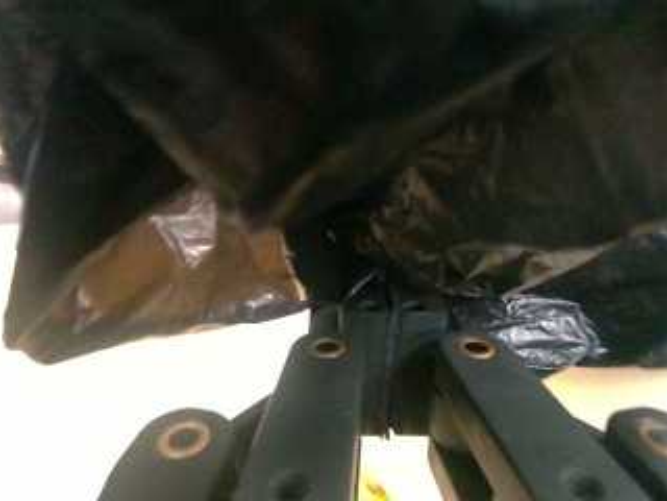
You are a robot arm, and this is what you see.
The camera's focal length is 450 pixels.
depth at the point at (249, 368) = 15.7 inches
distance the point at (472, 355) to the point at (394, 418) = 0.8 inches
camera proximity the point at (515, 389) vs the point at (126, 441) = The point at (515, 389)
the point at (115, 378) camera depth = 14.0 inches
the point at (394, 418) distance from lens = 3.4 inches
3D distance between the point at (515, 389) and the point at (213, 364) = 14.2 inches
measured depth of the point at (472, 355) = 3.0 inches
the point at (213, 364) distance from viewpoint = 15.5 inches
